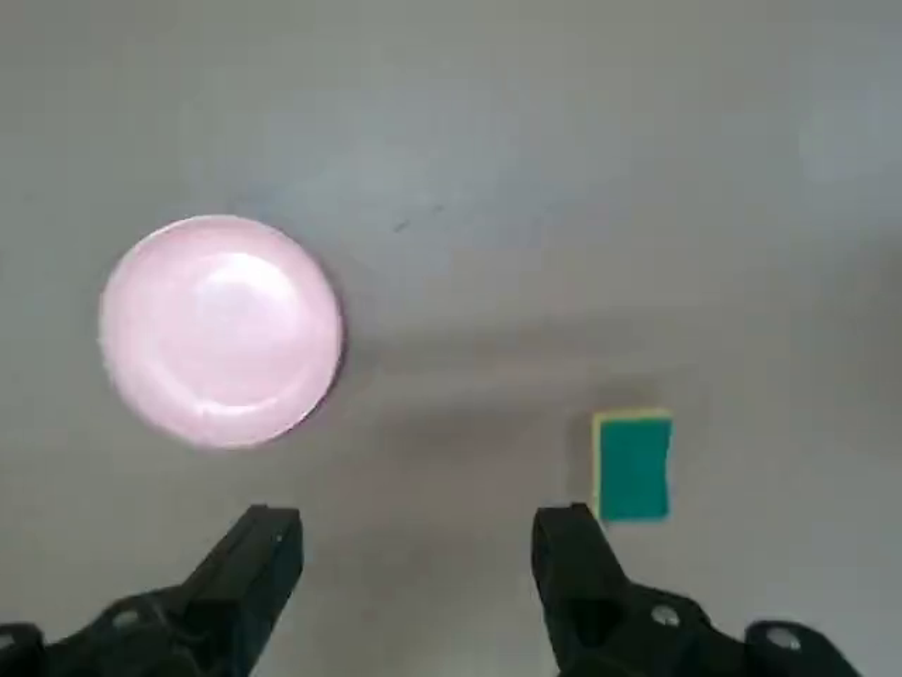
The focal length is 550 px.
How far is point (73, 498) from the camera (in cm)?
50.2
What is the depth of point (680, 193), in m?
0.490
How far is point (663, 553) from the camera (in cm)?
54.2
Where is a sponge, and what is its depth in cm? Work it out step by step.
Position in the image: (633, 467)
Edge pixels: (628, 520), (632, 409)
Span in the image = √((632 − 628)² + (520 − 409)²) = 111 px
Real span ≈ 10.4 cm
Depth = focal length × real span / span in the image = 550 × 10.4 / 111 = 51.5 cm
